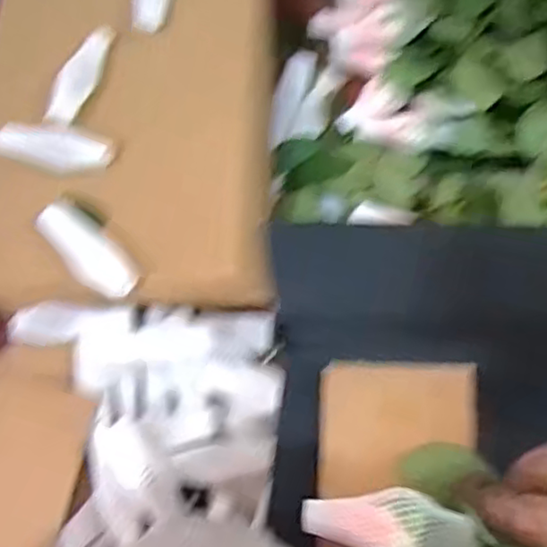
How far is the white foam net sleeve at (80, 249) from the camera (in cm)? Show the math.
Opposite edges: (45, 206), (129, 295)
Real size ≈ 8.4 cm
Size in the image = sqrt((129 - 45)^2 + (295 - 206)^2) = 122 px
Focal length ≈ 680 px
Distance = focal length * real size / size in the image = 680 * 8.4 / 122 = 46.8 cm
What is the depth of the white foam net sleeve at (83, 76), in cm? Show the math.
Opposite edges: (111, 29), (49, 122)
Real size ≈ 8.5 cm
Size in the image = sqrt((111 - 49)^2 + (122 - 29)^2) = 112 px
Distance = focal length * real size / size in the image = 680 * 8.5 / 112 = 51.6 cm
